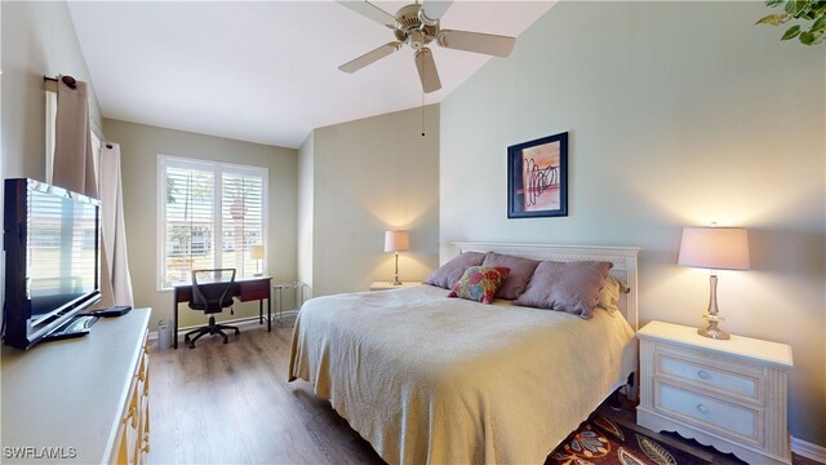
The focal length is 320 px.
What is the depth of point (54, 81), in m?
1.65
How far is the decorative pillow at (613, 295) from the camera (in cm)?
228.3
